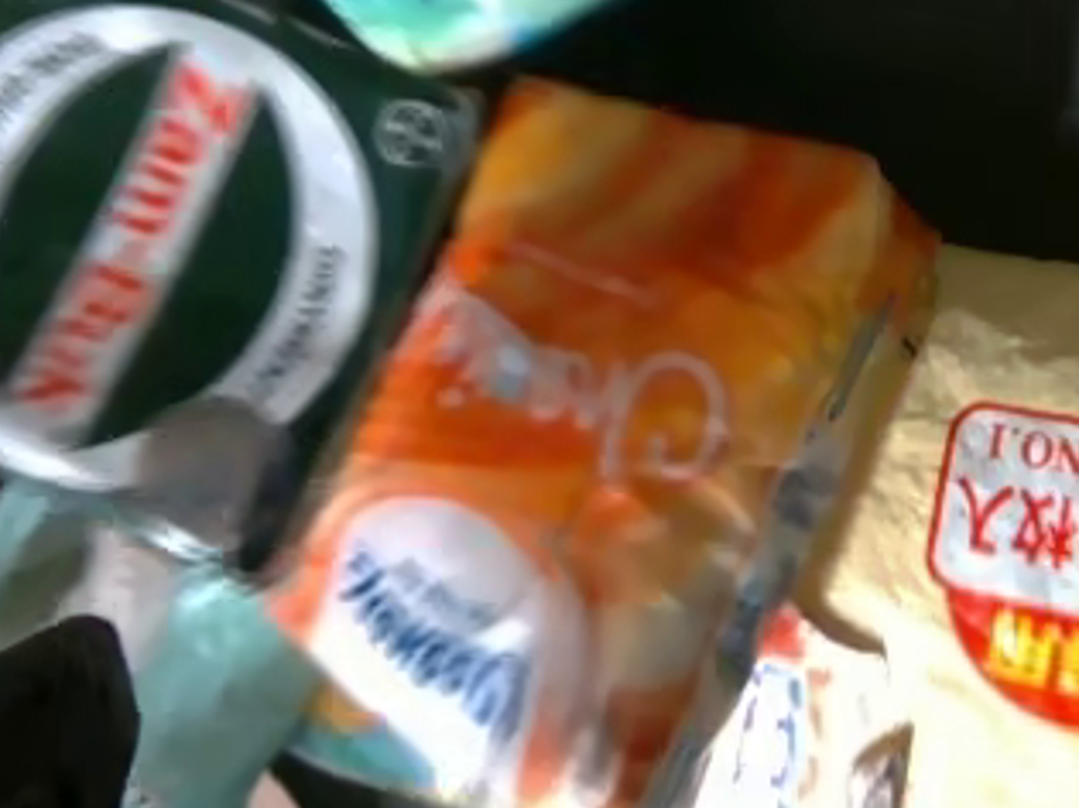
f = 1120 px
**Please say whether the snack bag at (611, 429) appears left or right of the green Zam-Buk packet in the photo.**
Right

**If the gripper fingers can only open to 2 cm, is the snack bag at (611, 429) too wide to fit between them? True or false?**
True

**Relative to the green Zam-Buk packet, is the snack bag at (611, 429) up or down in the image?**
Down

